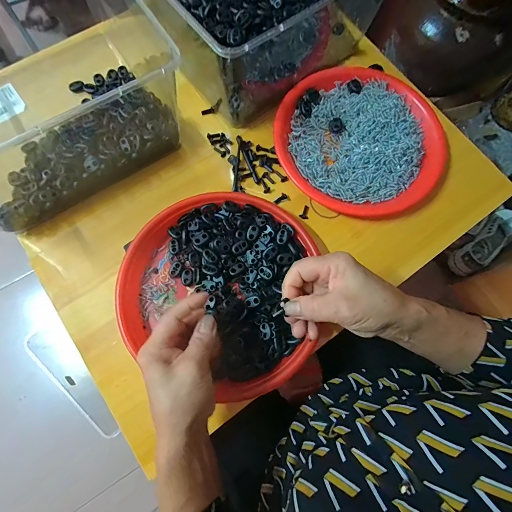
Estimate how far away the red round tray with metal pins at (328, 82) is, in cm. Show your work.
Edge pixels: (273, 141), (448, 141)
True span ≈ 24.0 cm
Apparent span = 448 − 273 = 175 px
Focal length ≈ 310 px
Depth = focal length × true span ÷ apparent span = 310 × 24.0 ÷ 175 = 42.5 cm
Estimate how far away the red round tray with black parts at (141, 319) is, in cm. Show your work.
Edge pixels: (220, 191), (220, 404)
True span ≈ 25.2 cm
Apparent span = 404 − 191 = 213 px
Depth = focal length × true span ÷ apparent span = 310 × 25.2 ÷ 213 = 36.7 cm
